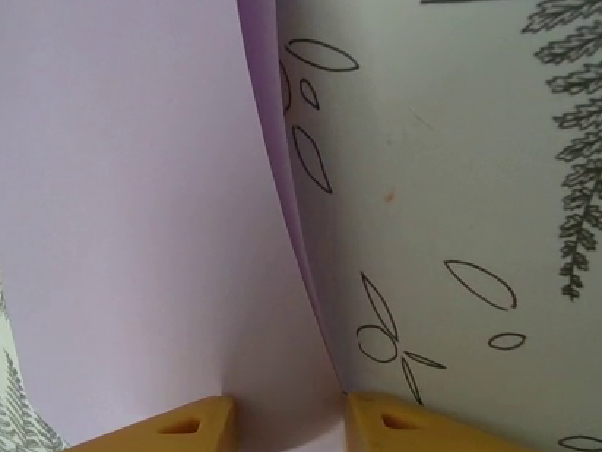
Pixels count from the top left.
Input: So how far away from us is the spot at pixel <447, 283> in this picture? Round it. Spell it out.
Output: Three inches
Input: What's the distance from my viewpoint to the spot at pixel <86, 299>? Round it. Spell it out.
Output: Five inches
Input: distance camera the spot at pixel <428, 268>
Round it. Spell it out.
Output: Three inches
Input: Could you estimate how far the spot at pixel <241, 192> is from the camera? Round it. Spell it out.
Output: Three inches
